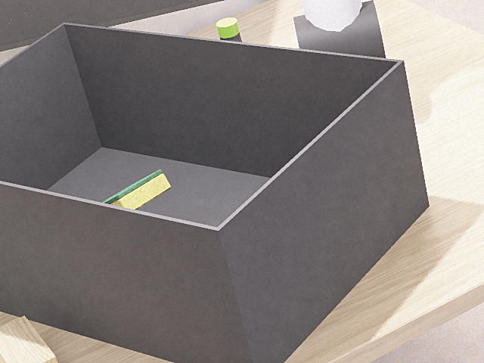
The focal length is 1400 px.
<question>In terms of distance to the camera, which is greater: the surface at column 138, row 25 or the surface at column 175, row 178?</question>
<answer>the surface at column 138, row 25</answer>
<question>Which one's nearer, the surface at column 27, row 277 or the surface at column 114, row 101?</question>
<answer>the surface at column 27, row 277</answer>
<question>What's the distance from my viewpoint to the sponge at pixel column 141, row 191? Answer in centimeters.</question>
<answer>approx. 186 cm</answer>
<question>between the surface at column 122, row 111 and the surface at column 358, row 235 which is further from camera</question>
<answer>the surface at column 122, row 111</answer>
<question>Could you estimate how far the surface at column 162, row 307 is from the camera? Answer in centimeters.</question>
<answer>approx. 165 cm</answer>
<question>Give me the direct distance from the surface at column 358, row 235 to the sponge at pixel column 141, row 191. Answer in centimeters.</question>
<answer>approx. 31 cm</answer>
